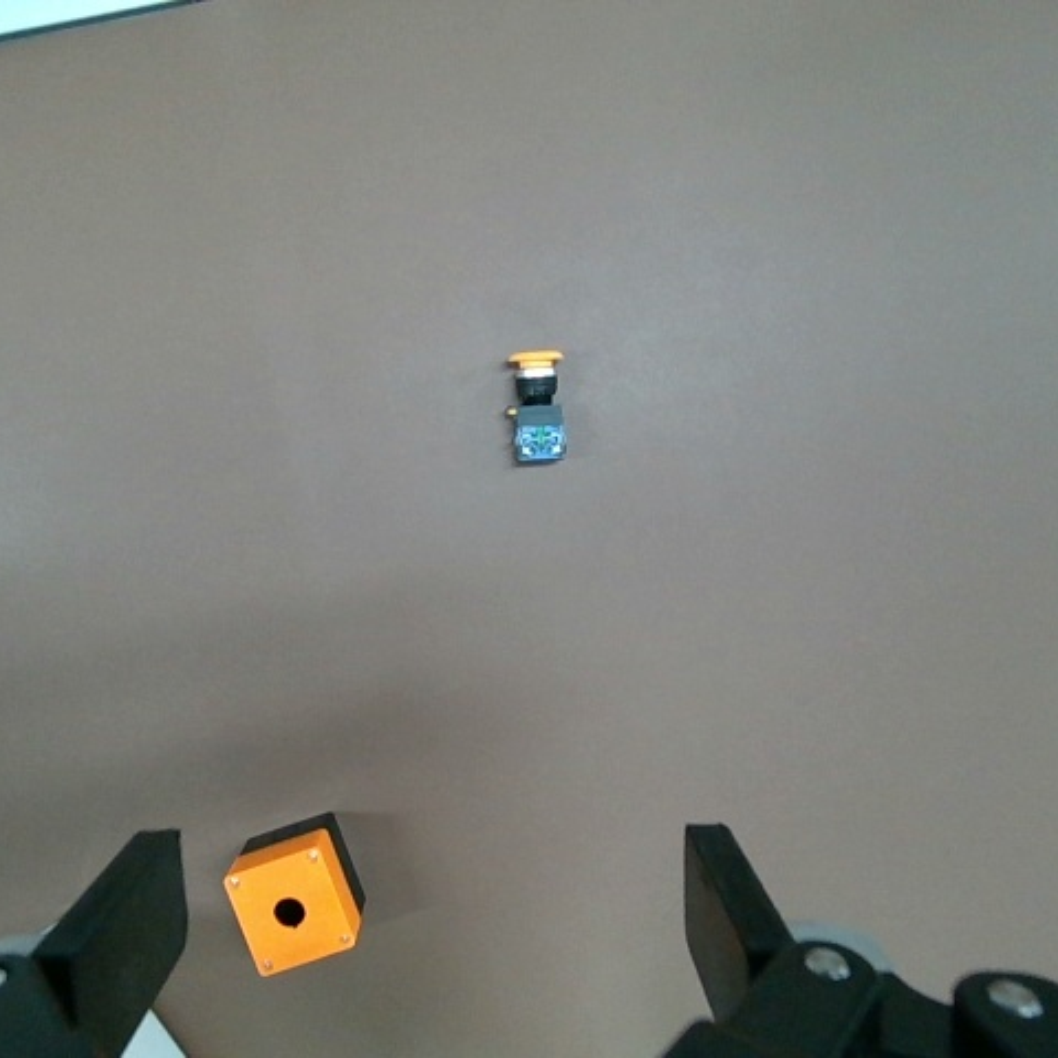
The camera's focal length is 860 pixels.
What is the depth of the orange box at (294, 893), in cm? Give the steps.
True span: about 9.0 cm
Edges: (274, 836), (317, 959)
Span in pixels = sqrt((317 - 274)^2 + (959 - 836)^2) = 130 px
Distance = focal length * true span / span in pixels = 860 * 9.0 / 130 = 59.5 cm
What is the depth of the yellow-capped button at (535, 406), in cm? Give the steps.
True span: about 7.8 cm
Edges: (534, 351), (538, 464)
Span in pixels = sqrt((538 - 534)^2 + (464 - 351)^2) = 113 px
Distance = focal length * true span / span in pixels = 860 * 7.8 / 113 = 59.4 cm
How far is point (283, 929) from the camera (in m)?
0.595
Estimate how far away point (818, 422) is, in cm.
63.0
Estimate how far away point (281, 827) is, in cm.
65.1
